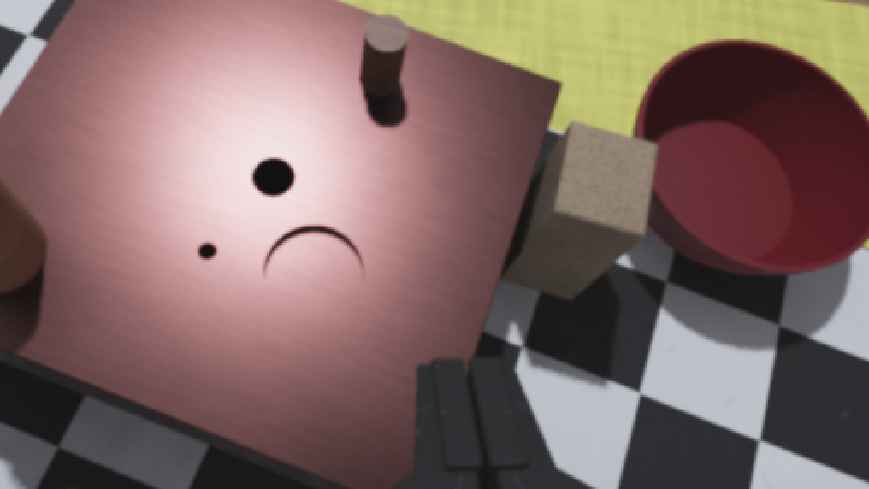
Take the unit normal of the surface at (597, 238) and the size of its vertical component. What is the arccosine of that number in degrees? 90
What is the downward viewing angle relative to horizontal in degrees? 69
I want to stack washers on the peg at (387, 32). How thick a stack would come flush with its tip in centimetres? 2.8
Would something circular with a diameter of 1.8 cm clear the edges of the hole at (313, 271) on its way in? yes
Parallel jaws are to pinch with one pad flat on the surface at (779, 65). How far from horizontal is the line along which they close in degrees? 12
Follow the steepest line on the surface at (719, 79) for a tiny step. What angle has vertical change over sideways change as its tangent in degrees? 70
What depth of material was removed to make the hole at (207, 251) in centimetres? 0.9
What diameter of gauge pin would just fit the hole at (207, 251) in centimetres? 0.6
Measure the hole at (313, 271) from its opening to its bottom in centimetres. 0.4
